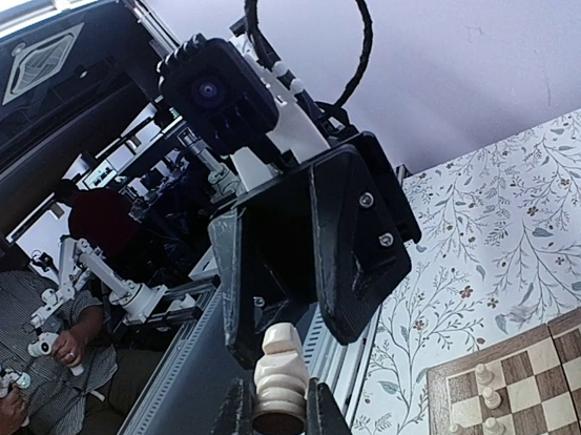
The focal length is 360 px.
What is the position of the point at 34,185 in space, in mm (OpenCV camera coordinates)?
(-3008, -375, 3460)

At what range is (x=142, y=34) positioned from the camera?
767 mm

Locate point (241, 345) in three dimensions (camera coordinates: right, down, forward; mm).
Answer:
(-16, 43, 114)

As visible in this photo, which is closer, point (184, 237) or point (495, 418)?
point (495, 418)

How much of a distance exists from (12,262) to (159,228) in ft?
4.90

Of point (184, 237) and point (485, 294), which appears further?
point (184, 237)

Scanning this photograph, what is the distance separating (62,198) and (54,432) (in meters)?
2.89

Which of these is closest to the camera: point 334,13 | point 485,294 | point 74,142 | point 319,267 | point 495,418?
point 319,267

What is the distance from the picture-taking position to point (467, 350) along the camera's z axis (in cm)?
36.6

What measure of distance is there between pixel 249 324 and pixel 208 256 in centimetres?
94.8

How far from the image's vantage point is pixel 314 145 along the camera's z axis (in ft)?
0.60

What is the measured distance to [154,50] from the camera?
79.4 centimetres

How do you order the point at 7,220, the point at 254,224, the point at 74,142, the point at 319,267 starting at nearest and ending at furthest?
the point at 319,267 → the point at 254,224 → the point at 7,220 → the point at 74,142

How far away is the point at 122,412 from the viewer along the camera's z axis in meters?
0.81

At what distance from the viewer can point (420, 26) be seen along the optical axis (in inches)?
23.32

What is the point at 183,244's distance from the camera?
358.8 centimetres

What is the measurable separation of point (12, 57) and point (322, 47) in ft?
10.85

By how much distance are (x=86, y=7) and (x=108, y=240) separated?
240.5cm

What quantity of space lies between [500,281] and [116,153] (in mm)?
3801

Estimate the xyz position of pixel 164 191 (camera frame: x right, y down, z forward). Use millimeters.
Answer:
(-1316, -269, 3588)

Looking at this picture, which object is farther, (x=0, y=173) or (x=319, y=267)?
(x=0, y=173)

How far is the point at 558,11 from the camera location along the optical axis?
1.515 feet

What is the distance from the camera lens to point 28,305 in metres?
0.83
